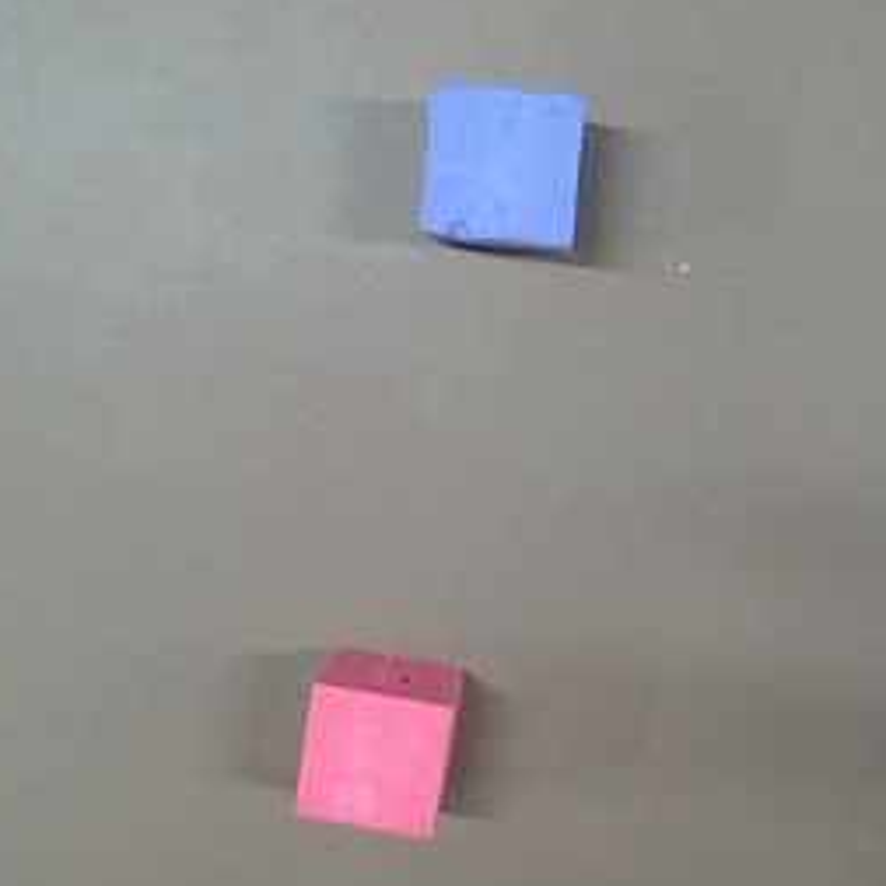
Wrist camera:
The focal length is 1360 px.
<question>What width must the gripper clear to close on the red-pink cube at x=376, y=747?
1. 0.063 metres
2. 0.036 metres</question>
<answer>1. 0.063 metres</answer>
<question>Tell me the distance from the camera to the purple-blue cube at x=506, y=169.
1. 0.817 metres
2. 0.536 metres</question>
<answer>2. 0.536 metres</answer>
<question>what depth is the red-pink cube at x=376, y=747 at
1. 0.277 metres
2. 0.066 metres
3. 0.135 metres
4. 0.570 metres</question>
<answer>4. 0.570 metres</answer>
